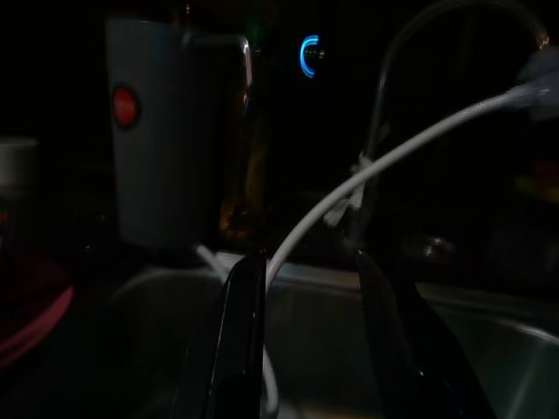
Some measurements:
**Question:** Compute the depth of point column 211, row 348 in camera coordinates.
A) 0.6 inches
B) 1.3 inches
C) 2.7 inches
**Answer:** C

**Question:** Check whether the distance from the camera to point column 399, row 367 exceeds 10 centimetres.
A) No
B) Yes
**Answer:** A

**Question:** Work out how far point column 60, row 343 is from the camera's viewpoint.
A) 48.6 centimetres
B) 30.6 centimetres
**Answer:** B

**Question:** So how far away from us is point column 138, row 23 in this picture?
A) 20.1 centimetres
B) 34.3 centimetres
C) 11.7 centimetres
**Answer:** B

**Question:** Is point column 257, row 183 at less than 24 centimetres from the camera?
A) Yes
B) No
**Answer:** B

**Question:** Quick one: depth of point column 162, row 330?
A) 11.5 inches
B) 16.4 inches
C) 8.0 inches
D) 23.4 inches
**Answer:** B

